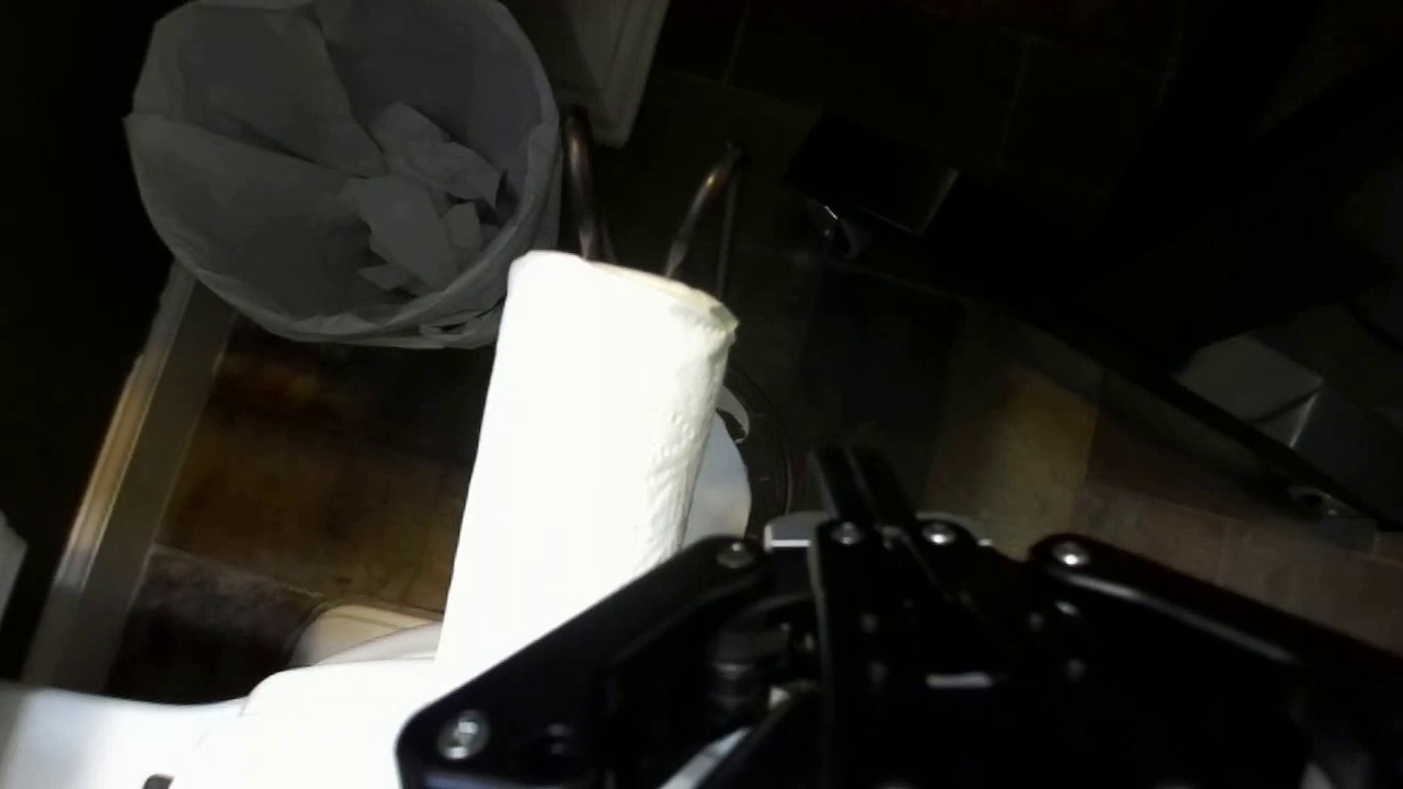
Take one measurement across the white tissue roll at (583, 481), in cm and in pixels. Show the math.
Real size: about 5.2 cm
Endpoints: (475, 461), (688, 502)
Size in the image = sqrt((688 - 475)^2 + (502 - 461)^2) = 217 px
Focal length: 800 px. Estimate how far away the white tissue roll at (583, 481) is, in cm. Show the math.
Depth = focal length * real size / size in the image = 800 * 5.2 / 217 = 19.2 cm
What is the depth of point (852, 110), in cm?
87.2
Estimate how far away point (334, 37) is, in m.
0.611
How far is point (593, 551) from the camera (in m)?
0.183
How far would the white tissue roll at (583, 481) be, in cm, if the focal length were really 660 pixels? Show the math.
Depth = focal length * real size / size in the image = 660 * 5.2 / 217 = 15.8 cm
